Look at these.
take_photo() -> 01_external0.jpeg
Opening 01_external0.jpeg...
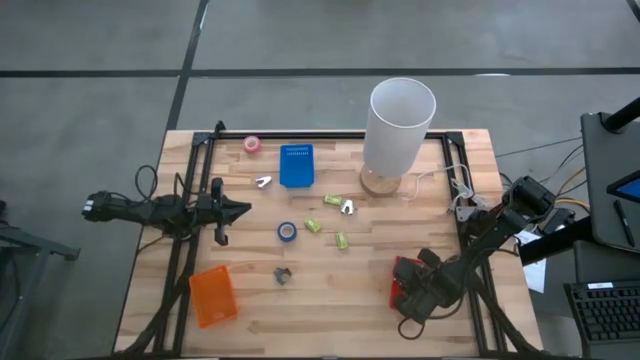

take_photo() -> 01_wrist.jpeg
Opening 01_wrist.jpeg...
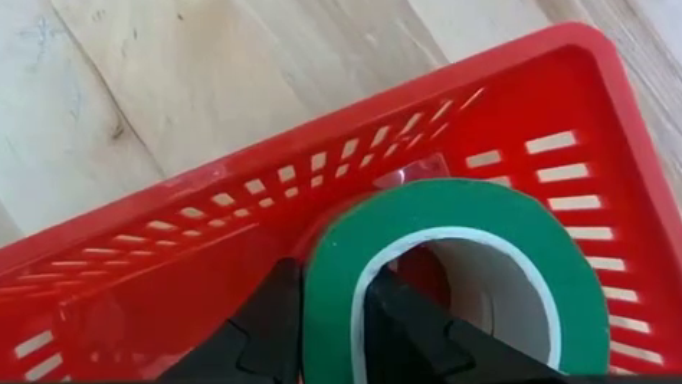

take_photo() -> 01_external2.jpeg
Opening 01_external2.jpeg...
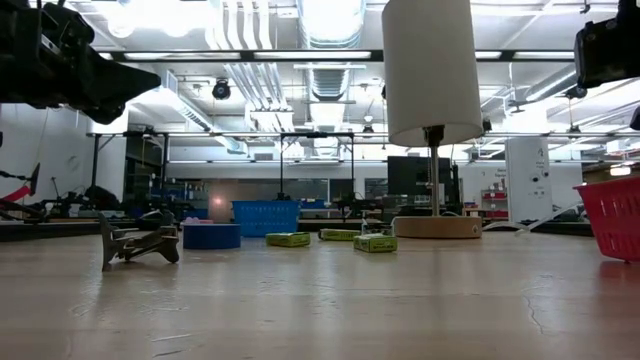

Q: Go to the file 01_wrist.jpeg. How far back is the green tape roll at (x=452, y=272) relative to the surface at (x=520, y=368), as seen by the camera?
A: About 0.070 m.
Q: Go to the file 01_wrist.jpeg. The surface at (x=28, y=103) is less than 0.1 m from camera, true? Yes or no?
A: No.
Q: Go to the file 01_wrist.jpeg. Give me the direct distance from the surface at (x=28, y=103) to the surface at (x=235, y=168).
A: About 0.097 m.
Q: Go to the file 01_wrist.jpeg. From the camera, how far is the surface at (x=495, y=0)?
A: About 0.152 m.
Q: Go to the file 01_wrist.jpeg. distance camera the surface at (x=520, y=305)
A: About 0.105 m.
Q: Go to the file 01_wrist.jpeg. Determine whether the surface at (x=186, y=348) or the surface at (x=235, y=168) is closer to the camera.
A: The surface at (x=235, y=168).
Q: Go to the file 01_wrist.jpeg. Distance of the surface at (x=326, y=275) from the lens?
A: About 0.091 m.
